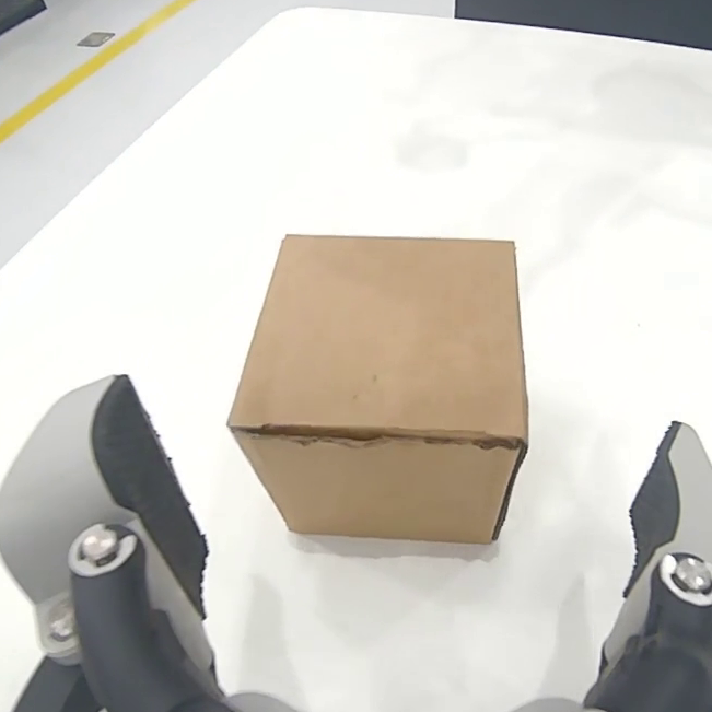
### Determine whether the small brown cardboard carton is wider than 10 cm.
Nope

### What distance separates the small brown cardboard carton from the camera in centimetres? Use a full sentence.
From where the picture was taken, the small brown cardboard carton is about 14.5 cm away.

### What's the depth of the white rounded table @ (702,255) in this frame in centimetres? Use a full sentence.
The distance between the camera and the white rounded table comes out to 28.8 cm.

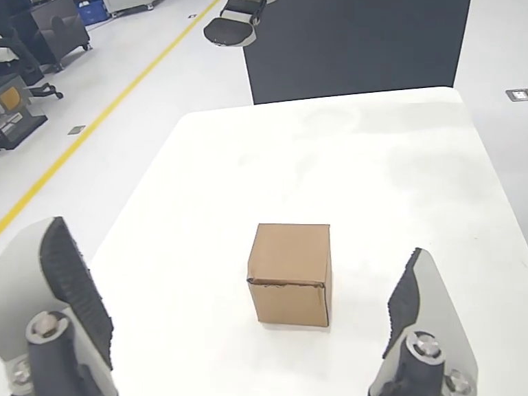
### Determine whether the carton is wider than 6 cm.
Yep

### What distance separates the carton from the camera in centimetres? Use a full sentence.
From where the picture was taken, the carton is about 32.2 cm away.

